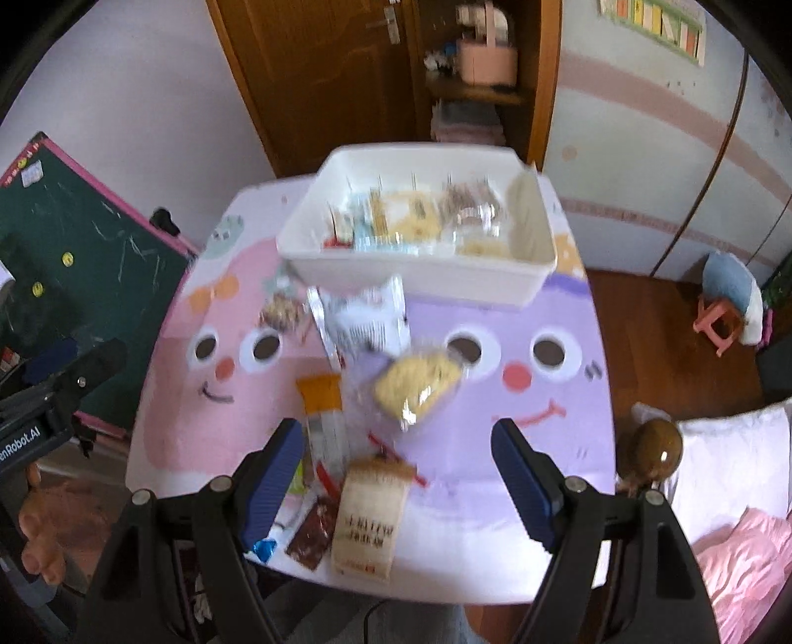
For the silver packet at pixel x=364, y=316 to get to the white bin at pixel x=495, y=288, it must be dragged across the image to the right.
With respect to the white bin at pixel x=495, y=288, the orange-topped sachet at pixel x=321, y=396 is positioned to the left in the frame.
Since the white bin at pixel x=495, y=288 won't move, the beige pouch at pixel x=368, y=519 must go to the right in the image to meet it.
The white bin at pixel x=495, y=288 is the target; the vertical direction the yellow crisp bag at pixel x=418, y=389 needs to travel in the image is up.
